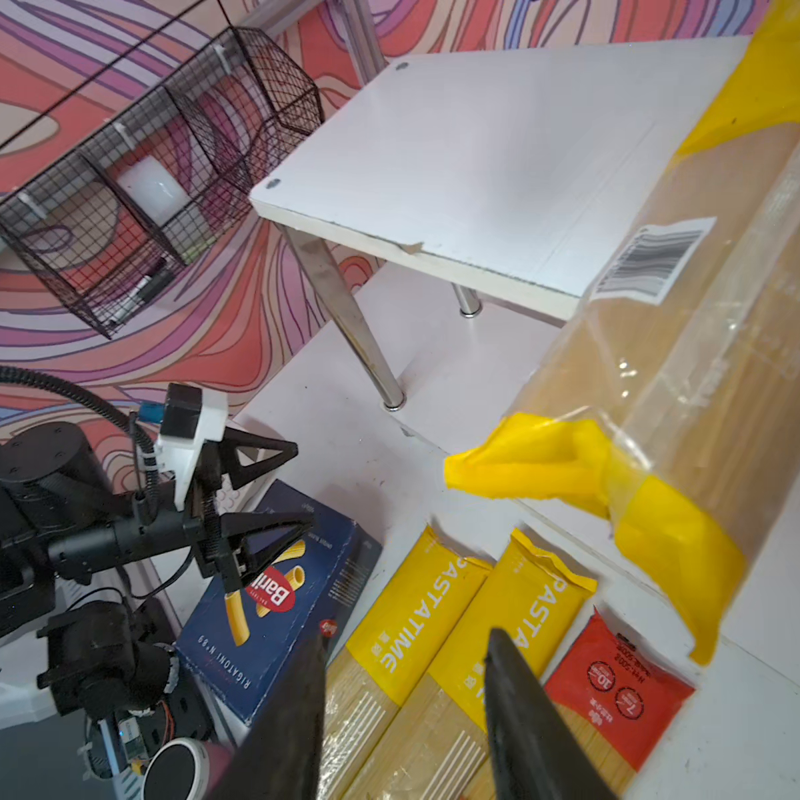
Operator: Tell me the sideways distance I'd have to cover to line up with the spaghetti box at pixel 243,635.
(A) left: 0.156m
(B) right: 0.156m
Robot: (A) left: 0.156m
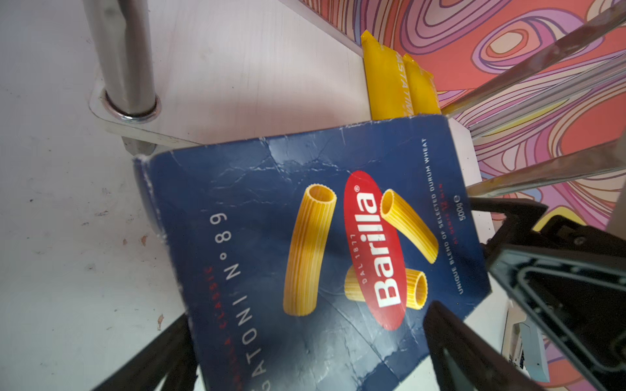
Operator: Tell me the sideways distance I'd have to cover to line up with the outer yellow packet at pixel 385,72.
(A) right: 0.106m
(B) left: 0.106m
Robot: (A) right: 0.106m
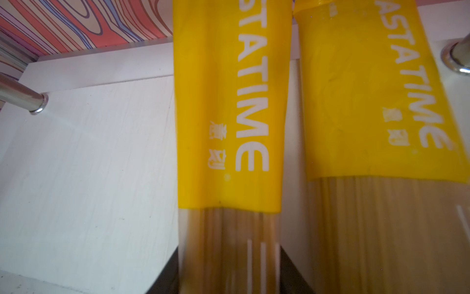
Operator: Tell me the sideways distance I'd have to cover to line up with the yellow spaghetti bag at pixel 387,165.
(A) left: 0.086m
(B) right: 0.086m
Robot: (B) right: 0.086m
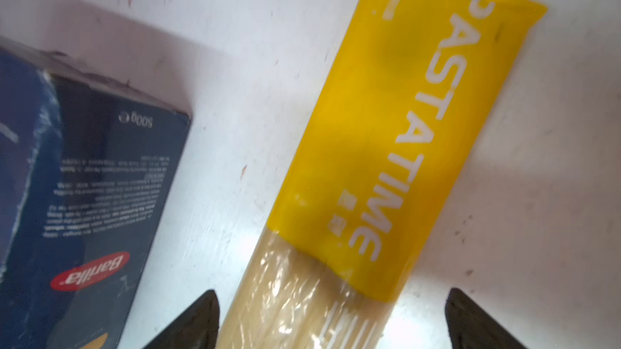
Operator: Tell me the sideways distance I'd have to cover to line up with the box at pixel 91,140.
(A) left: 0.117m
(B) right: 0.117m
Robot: (A) left: 0.117m
